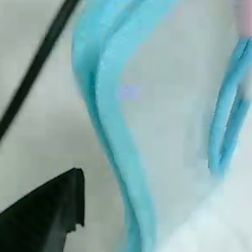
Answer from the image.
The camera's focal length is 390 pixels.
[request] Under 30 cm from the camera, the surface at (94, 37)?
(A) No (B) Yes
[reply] (B)
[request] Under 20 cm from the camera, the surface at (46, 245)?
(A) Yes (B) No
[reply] (A)
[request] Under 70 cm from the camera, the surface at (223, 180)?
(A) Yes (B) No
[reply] (A)
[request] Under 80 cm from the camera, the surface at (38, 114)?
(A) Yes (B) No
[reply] (A)
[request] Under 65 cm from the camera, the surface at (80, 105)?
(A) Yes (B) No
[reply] (A)
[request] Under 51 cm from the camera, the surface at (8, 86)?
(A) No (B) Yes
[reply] (B)
